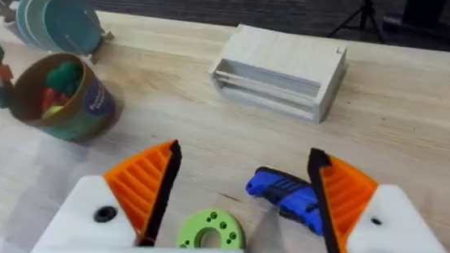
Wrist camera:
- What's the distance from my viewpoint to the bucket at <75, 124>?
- Around 47.5 centimeters.
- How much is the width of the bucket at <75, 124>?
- Around 15.7 centimeters.
